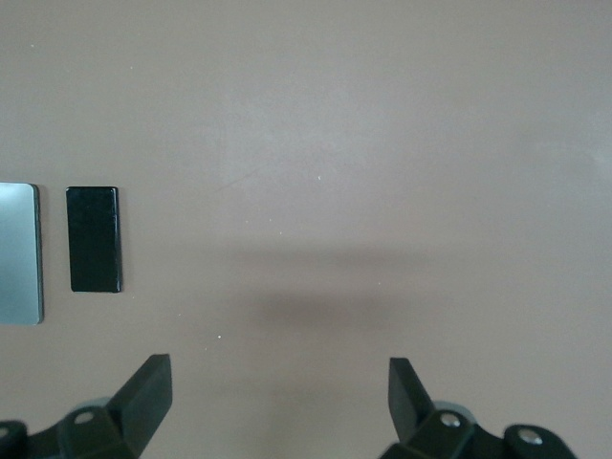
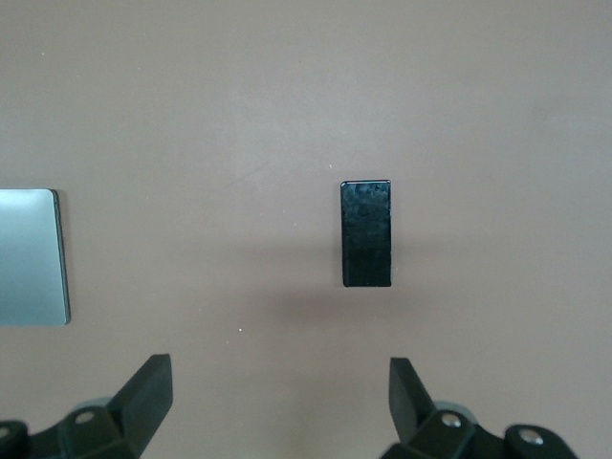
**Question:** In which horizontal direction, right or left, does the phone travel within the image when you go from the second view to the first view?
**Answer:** Left

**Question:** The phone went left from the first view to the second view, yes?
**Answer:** No

